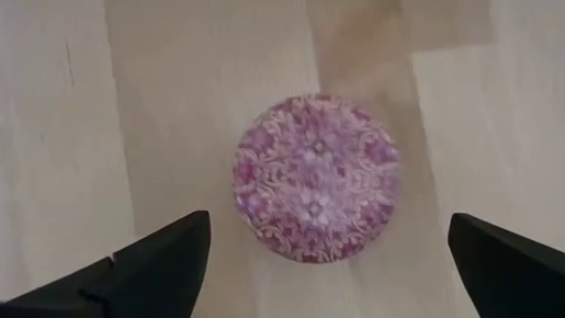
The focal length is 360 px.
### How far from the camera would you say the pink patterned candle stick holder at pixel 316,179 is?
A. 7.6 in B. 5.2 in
B.

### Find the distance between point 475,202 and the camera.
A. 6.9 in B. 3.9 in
A.

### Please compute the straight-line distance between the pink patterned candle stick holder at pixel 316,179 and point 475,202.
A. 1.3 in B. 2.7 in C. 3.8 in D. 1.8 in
C.

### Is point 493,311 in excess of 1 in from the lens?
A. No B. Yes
B.

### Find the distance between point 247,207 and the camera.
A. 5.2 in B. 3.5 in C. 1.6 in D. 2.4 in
A.

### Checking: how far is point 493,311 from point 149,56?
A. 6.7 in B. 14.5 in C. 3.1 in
A.

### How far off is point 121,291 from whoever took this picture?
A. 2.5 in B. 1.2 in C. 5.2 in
A.

